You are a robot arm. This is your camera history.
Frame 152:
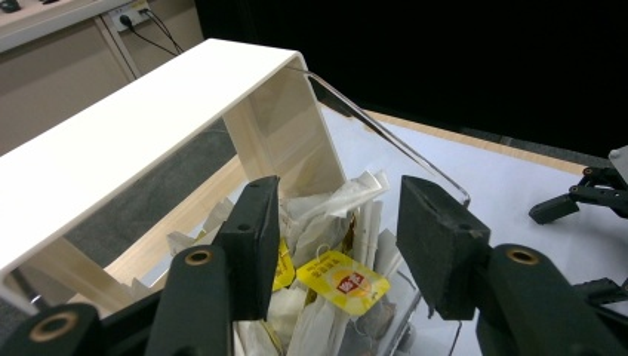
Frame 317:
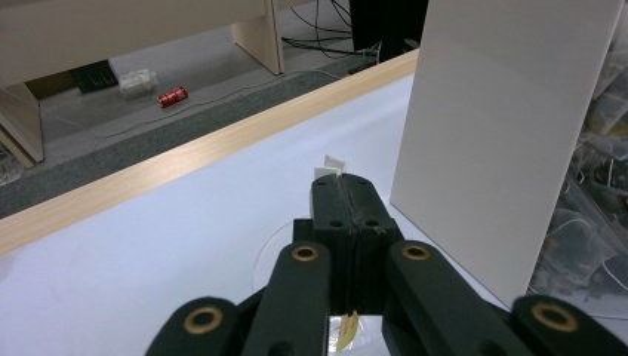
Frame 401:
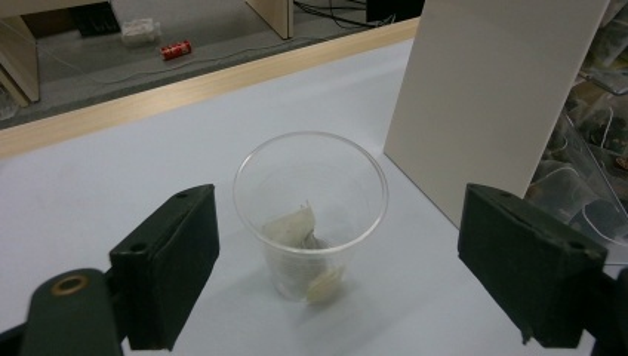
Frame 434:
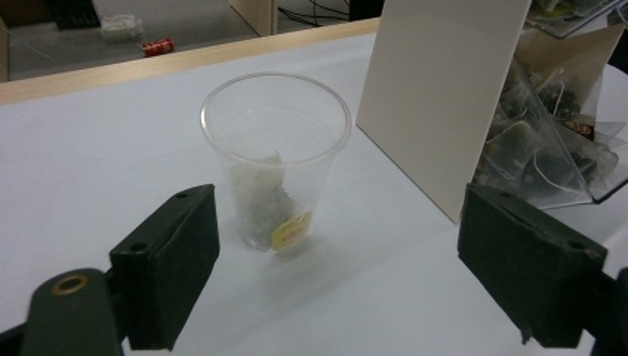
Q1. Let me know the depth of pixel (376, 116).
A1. roughly 0.27 meters

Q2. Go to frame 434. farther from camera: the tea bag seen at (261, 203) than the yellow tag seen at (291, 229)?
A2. no

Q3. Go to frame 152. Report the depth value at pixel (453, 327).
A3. roughly 0.29 meters

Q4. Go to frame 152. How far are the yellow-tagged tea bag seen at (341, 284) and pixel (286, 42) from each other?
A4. roughly 1.40 meters

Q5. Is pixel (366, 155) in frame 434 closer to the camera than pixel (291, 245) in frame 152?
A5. no

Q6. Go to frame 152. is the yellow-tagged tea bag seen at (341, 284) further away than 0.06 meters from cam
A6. yes

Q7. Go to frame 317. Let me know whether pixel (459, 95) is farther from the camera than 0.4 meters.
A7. no

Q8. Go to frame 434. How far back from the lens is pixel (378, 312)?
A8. roughly 0.19 meters

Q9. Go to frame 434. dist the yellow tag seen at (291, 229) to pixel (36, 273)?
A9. roughly 0.15 meters

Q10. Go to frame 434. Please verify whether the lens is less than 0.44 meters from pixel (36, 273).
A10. yes

